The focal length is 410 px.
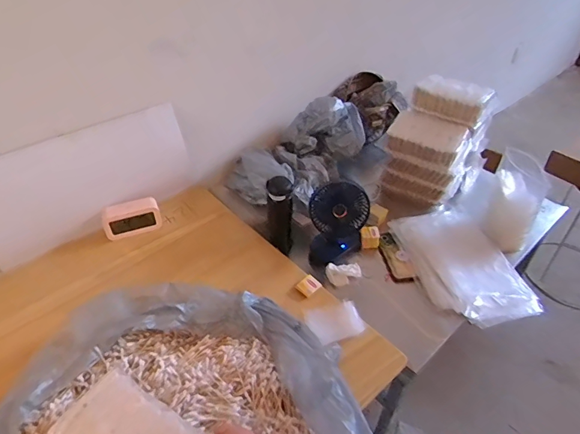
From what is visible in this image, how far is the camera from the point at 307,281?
3.044 ft

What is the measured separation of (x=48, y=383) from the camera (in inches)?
25.51

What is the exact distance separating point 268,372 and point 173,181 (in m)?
0.654

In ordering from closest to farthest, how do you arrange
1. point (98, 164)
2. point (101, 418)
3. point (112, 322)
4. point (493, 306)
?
1. point (101, 418)
2. point (112, 322)
3. point (493, 306)
4. point (98, 164)

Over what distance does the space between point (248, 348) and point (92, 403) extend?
252 mm

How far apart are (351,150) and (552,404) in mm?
978

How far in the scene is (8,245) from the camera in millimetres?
926

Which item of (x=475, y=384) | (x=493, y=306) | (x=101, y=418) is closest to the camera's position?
(x=101, y=418)

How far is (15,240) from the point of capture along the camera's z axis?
934mm

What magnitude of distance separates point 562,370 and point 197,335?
1.192 m

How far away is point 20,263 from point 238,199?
0.571 meters

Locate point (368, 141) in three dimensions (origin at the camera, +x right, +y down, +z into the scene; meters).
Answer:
(0.289, -0.276, 1.491)

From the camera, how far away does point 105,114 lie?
3.275ft

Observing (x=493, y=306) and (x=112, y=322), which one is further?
(x=493, y=306)

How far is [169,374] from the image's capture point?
66.4 centimetres

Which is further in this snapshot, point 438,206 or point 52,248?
point 438,206

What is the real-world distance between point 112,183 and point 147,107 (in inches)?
8.56

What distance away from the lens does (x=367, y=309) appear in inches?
38.86

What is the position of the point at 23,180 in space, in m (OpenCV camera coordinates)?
(-0.610, -0.083, 0.934)

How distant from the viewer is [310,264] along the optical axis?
1.078m

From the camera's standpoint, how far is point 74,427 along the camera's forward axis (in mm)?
540

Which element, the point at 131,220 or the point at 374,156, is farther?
the point at 374,156

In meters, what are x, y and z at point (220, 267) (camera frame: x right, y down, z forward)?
(-0.174, 0.127, 1.020)
